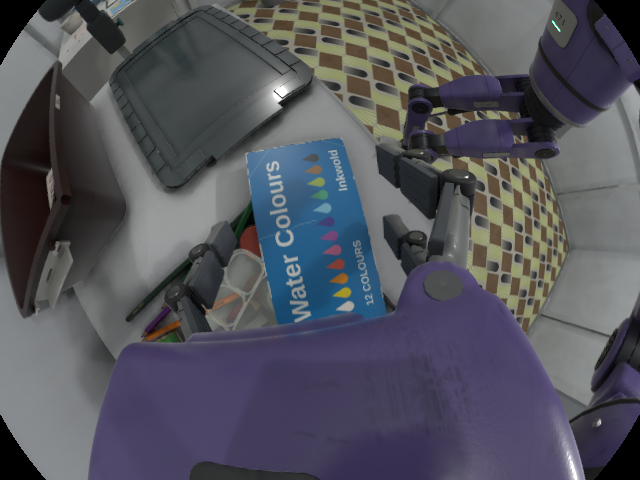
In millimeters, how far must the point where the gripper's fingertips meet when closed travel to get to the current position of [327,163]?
64

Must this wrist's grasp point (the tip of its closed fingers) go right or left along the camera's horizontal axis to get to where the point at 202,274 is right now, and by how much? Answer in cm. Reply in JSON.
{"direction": "left", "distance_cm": 5.3}

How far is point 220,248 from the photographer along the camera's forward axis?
0.432ft

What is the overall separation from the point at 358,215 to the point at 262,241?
0.080m

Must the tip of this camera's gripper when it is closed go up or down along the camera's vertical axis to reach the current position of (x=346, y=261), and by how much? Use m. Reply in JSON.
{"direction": "down", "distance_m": 0.032}

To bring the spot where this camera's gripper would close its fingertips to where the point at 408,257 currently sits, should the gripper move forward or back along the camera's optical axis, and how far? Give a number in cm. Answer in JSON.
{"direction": "back", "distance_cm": 2.5}

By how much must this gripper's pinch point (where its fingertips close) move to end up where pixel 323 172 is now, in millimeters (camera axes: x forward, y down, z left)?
(33, -42, -13)

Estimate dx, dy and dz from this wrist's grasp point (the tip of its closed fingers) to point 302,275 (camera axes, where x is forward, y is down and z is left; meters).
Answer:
(0.021, 0.042, 0.003)

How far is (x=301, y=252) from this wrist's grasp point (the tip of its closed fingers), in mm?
34

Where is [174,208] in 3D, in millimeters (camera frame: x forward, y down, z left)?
(204, -35, 161)

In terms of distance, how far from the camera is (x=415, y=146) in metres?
0.619

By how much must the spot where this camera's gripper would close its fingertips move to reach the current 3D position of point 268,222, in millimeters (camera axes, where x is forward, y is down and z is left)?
(23, 1, 30)

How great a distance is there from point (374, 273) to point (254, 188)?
0.394ft

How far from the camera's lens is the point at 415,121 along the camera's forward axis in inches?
28.82

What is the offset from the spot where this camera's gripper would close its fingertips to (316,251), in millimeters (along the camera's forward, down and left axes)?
(25, 23, -8)

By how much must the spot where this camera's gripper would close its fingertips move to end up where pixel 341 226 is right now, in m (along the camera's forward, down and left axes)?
(0.029, 0.004, -0.028)

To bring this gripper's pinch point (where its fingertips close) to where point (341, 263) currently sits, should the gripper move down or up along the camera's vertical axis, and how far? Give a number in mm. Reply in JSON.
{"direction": "down", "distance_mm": 33}

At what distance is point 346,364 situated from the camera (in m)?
0.026

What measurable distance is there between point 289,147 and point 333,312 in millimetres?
143

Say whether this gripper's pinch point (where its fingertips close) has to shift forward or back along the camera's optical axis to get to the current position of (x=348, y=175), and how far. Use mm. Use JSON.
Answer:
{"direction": "forward", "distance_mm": 35}
